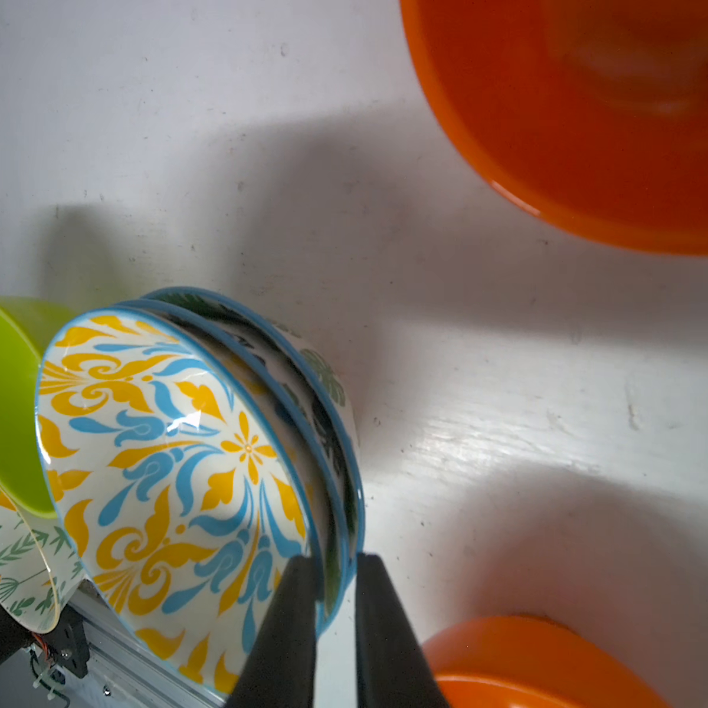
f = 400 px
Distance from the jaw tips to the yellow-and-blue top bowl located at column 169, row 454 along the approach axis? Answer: 6.5 cm
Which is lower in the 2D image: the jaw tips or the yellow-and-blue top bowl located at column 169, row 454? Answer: The jaw tips
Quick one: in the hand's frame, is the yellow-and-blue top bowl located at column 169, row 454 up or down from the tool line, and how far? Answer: Down 2.0 cm
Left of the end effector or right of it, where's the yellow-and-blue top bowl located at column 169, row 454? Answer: Left
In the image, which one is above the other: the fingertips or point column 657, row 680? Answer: The fingertips
